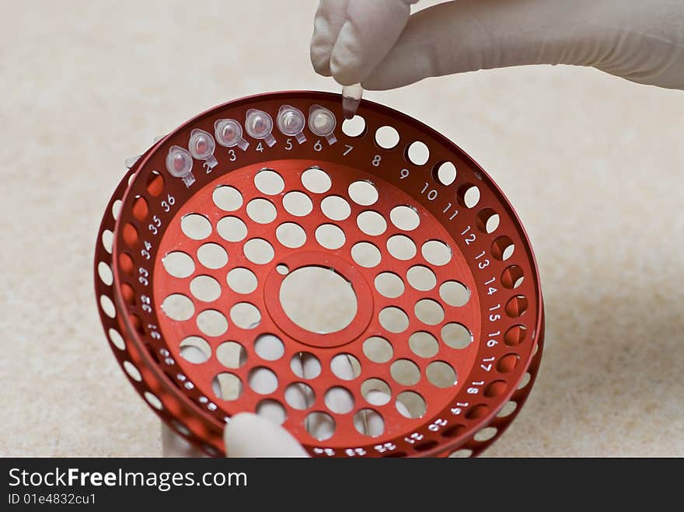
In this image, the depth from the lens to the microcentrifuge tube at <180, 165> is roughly 36.7 centimetres.
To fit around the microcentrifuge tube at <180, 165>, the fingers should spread 0.7 centimetres.
